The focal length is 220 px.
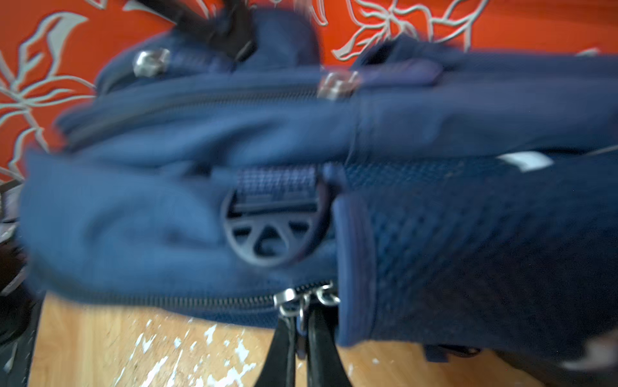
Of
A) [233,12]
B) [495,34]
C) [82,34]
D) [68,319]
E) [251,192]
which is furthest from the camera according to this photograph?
[82,34]

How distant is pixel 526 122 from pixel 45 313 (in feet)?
1.653

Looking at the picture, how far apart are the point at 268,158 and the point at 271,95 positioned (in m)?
0.026

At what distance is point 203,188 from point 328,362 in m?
0.063

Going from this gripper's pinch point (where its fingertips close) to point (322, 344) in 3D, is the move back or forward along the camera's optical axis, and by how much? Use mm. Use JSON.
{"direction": "back", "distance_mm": 27}

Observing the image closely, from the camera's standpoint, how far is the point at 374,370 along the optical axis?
20.8 cm

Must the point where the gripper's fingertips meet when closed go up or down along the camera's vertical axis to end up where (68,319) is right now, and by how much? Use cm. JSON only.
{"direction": "down", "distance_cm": 11.0}

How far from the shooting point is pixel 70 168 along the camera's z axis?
79 mm

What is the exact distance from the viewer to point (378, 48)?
110 millimetres

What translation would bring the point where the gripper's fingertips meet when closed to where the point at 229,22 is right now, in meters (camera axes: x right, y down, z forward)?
(-0.037, -0.131, 0.019)

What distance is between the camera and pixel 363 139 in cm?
7.7

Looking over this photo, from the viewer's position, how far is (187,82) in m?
0.091

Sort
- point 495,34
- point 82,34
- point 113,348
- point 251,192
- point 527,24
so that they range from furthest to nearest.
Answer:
point 82,34, point 495,34, point 527,24, point 113,348, point 251,192

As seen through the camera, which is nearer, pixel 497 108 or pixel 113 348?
pixel 497 108

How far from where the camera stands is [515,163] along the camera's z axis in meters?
0.076

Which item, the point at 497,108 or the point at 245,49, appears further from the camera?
the point at 245,49

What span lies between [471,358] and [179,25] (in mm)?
332

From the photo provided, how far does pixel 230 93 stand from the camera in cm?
8.8

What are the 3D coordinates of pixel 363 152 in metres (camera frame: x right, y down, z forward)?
(0.022, -0.012, 0.079)

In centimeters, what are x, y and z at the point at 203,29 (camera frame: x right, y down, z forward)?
(-5.1, -7.7, 11.3)

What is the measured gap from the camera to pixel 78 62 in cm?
47.0

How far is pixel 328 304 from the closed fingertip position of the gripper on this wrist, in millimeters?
24

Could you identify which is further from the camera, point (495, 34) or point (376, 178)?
point (495, 34)

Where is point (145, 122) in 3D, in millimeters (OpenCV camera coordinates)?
(-63, -24, 87)

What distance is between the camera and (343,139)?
78 millimetres

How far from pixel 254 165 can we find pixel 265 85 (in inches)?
1.30

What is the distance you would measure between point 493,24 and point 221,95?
0.474 m
